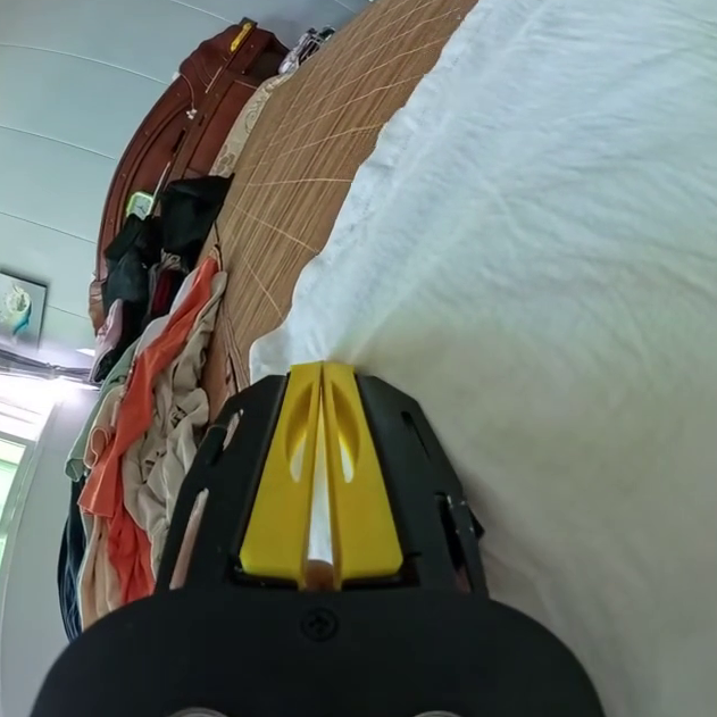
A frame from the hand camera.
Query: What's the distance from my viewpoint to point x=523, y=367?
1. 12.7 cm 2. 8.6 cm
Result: 2
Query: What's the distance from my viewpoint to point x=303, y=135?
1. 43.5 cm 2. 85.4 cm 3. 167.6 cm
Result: 1
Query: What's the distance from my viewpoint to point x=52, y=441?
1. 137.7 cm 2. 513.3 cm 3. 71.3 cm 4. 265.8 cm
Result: 1
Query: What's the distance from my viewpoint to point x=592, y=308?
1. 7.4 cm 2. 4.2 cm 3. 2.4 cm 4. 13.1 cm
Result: 1
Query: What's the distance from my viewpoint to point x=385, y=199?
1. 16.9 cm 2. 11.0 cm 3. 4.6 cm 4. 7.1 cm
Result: 1
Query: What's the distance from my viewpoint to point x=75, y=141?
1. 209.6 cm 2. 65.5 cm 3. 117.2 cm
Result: 3
